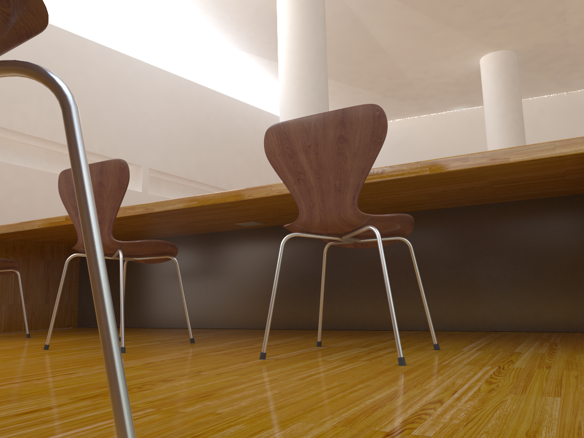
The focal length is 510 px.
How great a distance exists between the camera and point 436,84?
699cm

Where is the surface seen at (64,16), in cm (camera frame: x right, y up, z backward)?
(-201, 179, -447)

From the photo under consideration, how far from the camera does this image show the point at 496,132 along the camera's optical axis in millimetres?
5945

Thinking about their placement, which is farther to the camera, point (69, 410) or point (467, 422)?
point (69, 410)

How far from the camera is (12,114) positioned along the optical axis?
3830 millimetres

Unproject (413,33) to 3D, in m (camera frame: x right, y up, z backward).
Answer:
(1.36, 2.08, -5.66)

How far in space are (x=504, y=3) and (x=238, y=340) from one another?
4704 millimetres

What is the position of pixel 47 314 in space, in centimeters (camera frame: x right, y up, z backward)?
(-159, -62, -329)

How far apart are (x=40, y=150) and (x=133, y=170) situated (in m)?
0.93

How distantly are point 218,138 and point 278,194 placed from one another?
4.32 metres

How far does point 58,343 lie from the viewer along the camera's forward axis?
220 centimetres

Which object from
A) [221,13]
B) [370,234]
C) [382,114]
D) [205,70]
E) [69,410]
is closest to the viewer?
[69,410]

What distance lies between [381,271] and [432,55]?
4.52m

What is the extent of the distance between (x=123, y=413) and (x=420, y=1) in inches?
214

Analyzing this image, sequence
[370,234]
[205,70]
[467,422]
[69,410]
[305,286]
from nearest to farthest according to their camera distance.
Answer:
[467,422] → [69,410] → [370,234] → [305,286] → [205,70]

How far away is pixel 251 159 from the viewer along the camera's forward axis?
6692 mm

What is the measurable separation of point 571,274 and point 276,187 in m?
1.25

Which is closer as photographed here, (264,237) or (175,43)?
(264,237)

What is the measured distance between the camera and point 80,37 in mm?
4446

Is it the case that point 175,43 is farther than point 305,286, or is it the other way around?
point 175,43

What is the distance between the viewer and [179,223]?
103 inches

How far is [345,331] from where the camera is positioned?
2.46m

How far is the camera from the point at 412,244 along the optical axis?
2397 millimetres
